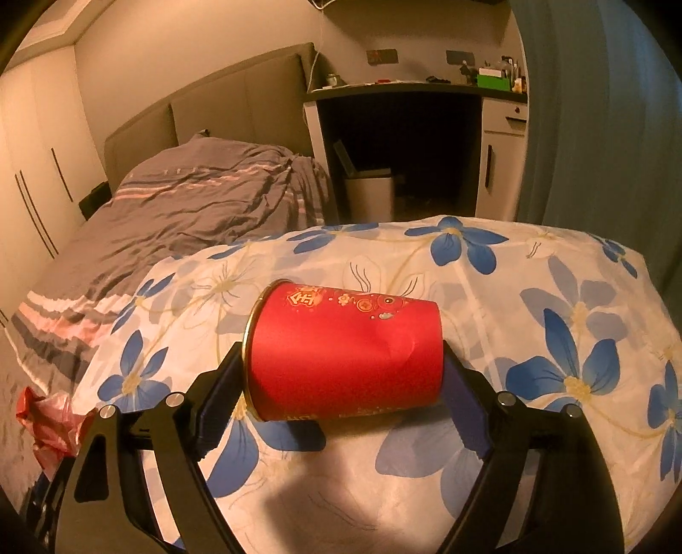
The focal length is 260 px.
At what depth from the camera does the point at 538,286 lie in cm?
16.3

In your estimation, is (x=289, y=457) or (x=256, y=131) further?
(x=256, y=131)

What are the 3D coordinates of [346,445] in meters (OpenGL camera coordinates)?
(0.004, -0.086, -0.115)

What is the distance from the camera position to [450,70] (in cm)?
105.9

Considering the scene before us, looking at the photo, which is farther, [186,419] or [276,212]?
[276,212]

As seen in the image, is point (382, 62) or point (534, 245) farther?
point (382, 62)

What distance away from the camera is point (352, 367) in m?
0.097

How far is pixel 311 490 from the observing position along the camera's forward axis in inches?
3.87

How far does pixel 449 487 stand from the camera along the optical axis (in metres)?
0.086

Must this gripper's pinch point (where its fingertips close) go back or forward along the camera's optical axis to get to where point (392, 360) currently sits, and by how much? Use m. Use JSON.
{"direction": "back", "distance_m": 0.033}

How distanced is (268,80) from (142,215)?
3.005ft

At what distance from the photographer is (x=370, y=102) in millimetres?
1030

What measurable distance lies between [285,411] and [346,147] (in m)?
1.361

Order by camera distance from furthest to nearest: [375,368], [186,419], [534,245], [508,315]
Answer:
[534,245], [508,315], [375,368], [186,419]

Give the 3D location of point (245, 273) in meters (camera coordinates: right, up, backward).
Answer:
(-0.089, 0.004, -0.237)

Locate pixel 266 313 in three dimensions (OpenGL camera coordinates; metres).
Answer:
(-0.031, -0.015, -0.109)

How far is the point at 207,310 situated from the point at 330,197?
97.6cm

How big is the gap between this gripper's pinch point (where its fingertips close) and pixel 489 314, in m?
0.106

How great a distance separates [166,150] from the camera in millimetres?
1117

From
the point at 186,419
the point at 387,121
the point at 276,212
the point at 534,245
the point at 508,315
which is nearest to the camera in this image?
the point at 186,419

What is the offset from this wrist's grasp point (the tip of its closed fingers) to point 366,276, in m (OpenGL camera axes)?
(0.020, 0.038, -0.073)

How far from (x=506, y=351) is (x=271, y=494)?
0.158 meters

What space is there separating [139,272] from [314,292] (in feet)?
2.079

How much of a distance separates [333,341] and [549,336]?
150mm

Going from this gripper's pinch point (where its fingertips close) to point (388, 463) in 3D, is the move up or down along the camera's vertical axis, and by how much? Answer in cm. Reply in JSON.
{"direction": "down", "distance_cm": 5.4}

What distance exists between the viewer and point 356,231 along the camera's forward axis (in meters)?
0.257

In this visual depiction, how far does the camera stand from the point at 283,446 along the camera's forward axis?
0.389 ft
